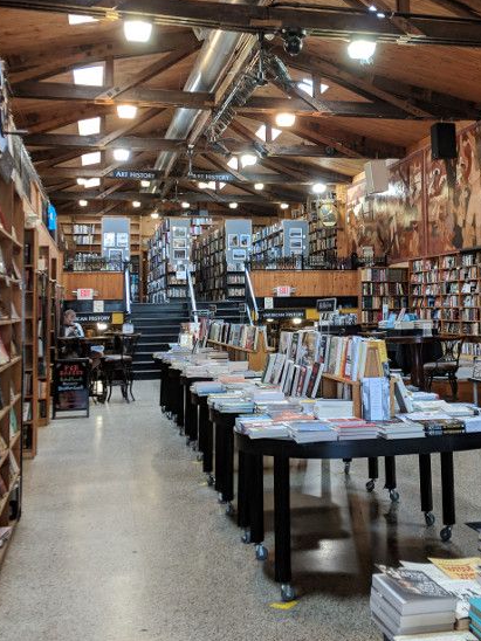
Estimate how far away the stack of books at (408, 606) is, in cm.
154.4
